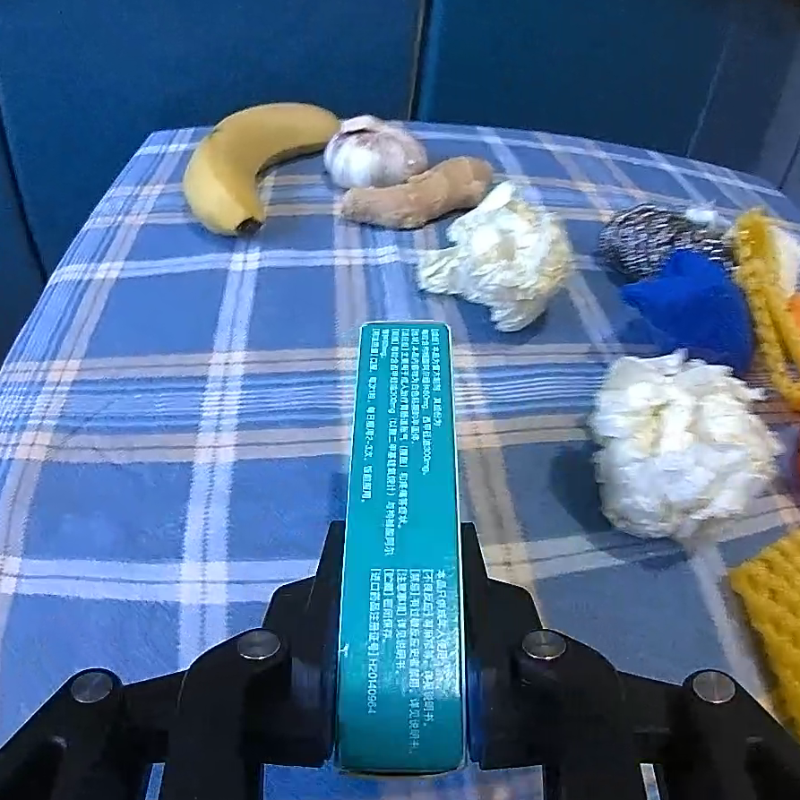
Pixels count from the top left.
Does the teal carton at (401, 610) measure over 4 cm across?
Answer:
No.
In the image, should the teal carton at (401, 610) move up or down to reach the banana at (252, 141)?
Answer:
up
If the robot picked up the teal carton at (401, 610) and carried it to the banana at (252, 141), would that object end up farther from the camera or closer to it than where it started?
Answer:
farther
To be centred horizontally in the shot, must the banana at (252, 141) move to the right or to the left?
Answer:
right
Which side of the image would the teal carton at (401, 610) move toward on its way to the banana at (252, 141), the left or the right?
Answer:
left
